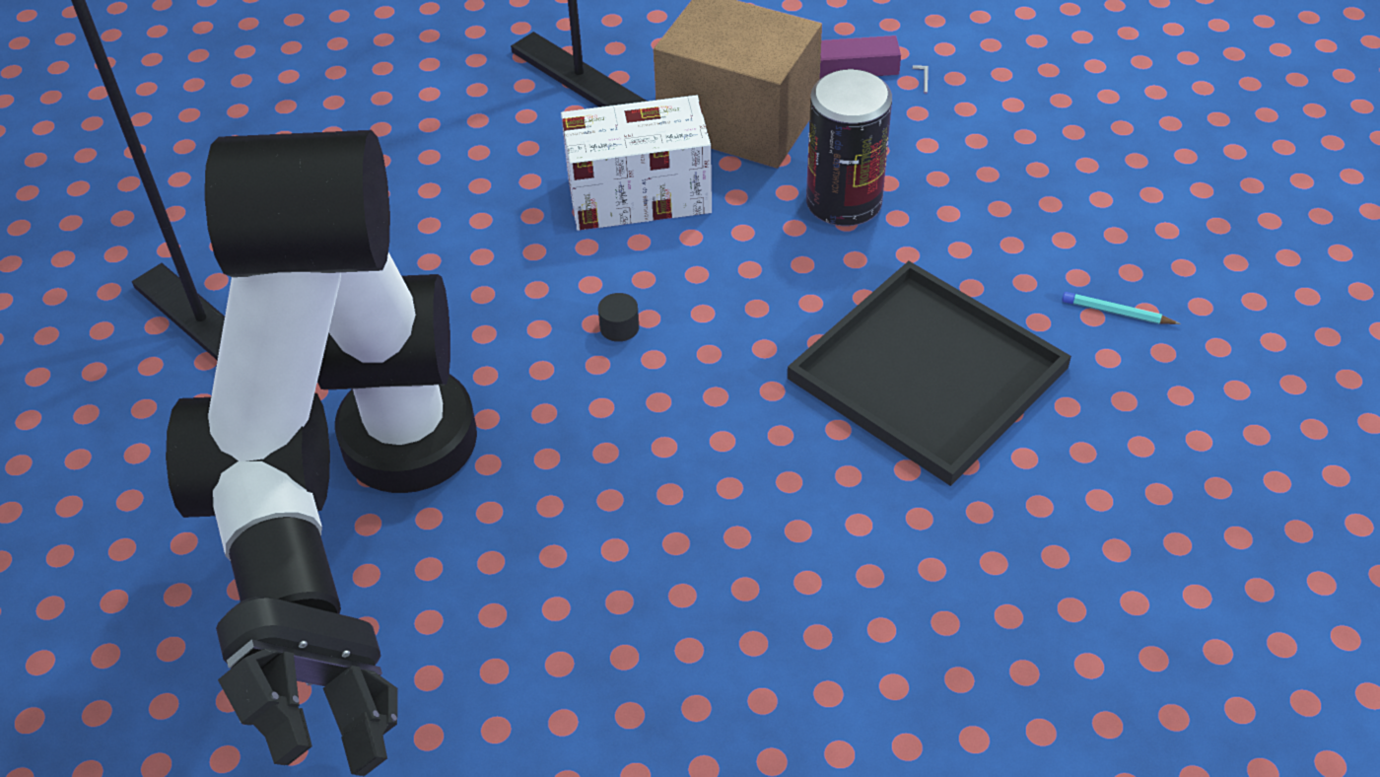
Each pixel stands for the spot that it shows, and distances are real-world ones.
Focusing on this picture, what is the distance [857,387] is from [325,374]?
408 mm

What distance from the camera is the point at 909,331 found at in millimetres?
1255

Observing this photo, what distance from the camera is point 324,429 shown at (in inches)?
41.13

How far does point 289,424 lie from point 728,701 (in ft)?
1.12

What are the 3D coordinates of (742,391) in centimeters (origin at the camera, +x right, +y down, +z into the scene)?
(4.1, 0.3, 122.3)

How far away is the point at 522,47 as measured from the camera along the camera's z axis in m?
1.49

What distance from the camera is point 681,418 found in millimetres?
1207

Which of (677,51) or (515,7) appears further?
(515,7)

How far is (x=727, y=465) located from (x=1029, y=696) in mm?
280

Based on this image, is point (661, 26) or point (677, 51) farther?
point (661, 26)

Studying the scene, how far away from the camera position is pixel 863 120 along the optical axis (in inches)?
49.10

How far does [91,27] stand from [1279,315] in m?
0.92

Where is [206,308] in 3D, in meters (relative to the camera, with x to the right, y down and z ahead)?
(-0.396, -0.066, 1.279)

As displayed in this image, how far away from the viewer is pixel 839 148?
1.27 m

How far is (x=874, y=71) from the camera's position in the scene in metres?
1.46

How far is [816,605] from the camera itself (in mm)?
1095

